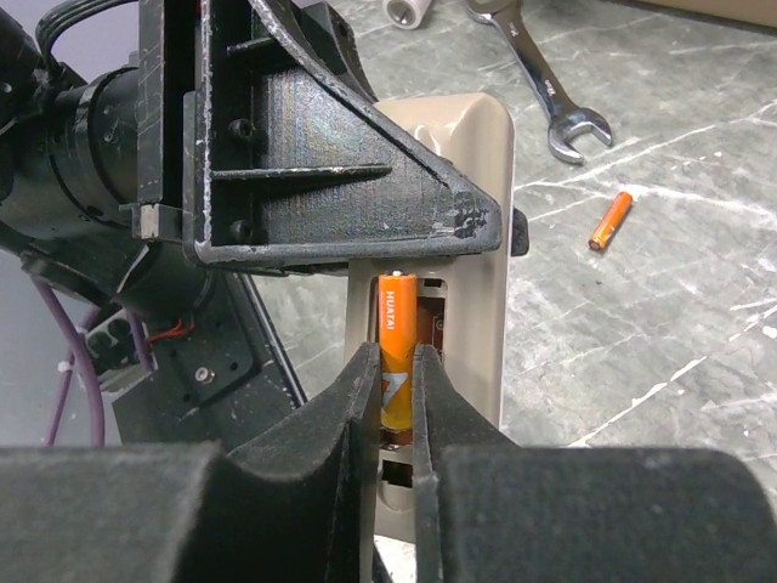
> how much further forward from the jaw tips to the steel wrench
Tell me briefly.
About 26.5 cm, forward only.
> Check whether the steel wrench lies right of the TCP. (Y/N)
Y.
